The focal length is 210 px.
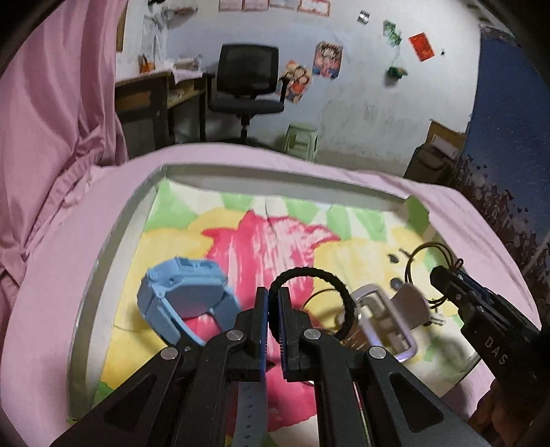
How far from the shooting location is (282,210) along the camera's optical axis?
9.04 inches

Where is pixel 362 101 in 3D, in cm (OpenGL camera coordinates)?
(88.8, 134.2, -159.9)

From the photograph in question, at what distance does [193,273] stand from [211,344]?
44 millimetres

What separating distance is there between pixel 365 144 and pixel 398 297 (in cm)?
227.5

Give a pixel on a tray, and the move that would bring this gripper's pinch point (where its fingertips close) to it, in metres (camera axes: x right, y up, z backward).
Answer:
(113, 237), offset (-0.115, 0.036, 0.008)

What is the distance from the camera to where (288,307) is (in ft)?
0.313

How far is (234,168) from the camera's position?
0.743 ft

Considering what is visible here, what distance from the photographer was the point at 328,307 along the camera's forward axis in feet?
0.494

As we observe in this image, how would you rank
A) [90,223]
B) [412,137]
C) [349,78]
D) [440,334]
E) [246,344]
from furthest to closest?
[412,137] > [349,78] > [90,223] > [440,334] > [246,344]

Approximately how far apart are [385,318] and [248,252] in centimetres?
11.8

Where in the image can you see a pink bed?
(58, 261)

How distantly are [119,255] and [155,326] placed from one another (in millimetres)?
76

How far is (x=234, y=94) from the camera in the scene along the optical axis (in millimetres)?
1341

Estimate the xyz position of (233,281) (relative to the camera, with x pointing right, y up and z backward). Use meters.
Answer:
(-0.028, -0.031, -0.153)

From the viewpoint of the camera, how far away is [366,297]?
0.433 ft

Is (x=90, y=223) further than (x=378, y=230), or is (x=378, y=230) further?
(x=378, y=230)

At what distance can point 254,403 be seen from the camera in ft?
0.236

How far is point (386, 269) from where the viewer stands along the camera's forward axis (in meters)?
0.194

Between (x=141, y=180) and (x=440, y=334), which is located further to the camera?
(x=141, y=180)
